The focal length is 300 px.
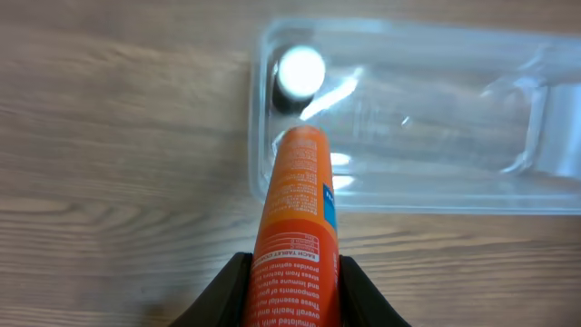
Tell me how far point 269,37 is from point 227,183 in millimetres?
149

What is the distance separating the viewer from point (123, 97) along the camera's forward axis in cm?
28.0

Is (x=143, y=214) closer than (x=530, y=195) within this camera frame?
Yes

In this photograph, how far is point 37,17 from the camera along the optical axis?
263 mm

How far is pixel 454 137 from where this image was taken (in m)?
0.32

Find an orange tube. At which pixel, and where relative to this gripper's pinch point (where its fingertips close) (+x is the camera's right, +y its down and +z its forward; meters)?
(300, 196), offset (0.004, -0.023, 0.005)

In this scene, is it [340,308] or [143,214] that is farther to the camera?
[143,214]

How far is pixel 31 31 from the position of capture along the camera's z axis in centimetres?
26.4

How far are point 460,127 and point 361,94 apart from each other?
11.6 centimetres

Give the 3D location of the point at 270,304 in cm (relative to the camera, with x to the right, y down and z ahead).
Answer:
(-0.5, 3.3, 6.9)

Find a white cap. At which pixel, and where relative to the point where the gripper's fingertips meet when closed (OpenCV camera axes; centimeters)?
[300,74], offset (0.6, -8.9, 8.5)

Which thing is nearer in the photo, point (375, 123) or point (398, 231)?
point (375, 123)

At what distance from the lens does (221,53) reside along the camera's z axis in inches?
11.08

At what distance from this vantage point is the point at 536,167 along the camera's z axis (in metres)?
0.33

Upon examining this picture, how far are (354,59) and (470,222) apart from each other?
0.744 feet

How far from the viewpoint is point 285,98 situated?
19.7cm

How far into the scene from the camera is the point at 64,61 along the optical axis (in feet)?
0.89

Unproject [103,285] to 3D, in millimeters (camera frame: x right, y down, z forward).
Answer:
(-200, 129, 310)

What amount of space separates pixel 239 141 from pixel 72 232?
0.639 feet
